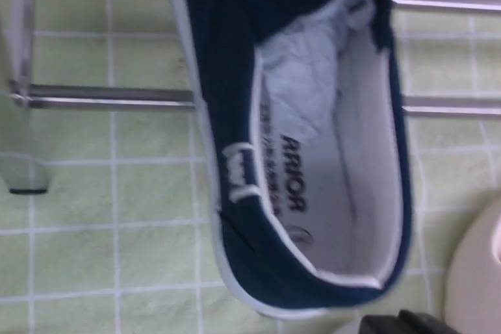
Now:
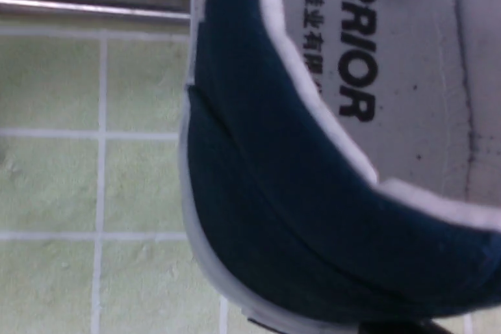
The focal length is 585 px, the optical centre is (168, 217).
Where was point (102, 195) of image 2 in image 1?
[114, 199]
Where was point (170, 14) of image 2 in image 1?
[166, 103]
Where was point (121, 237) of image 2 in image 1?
[128, 225]
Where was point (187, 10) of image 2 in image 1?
[171, 94]
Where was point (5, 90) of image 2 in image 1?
[46, 134]
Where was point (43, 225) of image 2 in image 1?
[78, 220]
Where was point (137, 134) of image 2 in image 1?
[134, 158]
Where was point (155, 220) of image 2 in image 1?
[149, 213]
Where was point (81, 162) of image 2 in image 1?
[99, 178]
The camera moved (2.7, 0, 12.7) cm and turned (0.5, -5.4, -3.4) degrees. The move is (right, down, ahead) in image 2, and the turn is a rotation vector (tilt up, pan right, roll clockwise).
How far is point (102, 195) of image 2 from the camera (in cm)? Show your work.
In image 1: (114, 199)
Lens distortion: small
Corrected for the turn = (114, 199) rotated by (-0.5, 5.4, 3.4) degrees = (170, 203)
Parallax in x = 170 - 102 = 68 px
Pixels from centre = 170 - 168 = 2 px
Depth = (focal length * move right - pixels from centre * move ahead) / parallax = (585 * 2.7 - 2 * 12.7) / 68 = (1579.5 - 25.4) / 68 = 1554.1 / 68 = 22.9 cm
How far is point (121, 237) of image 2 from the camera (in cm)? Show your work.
In image 1: (128, 225)
Lens distortion: small
Corrected for the turn = (128, 225) rotated by (-0.5, 5.4, 3.4) degrees = (183, 229)
Parallax in x = 183 - 121 = 62 px
Pixels from centre = 183 - 168 = 15 px
Depth = (focal length * move right - pixels from centre * move ahead) / parallax = (585 * 2.7 - 15 * 12.7) / 62 = (1579.5 - 190.5) / 62 = 1389 / 62 = 22.4 cm
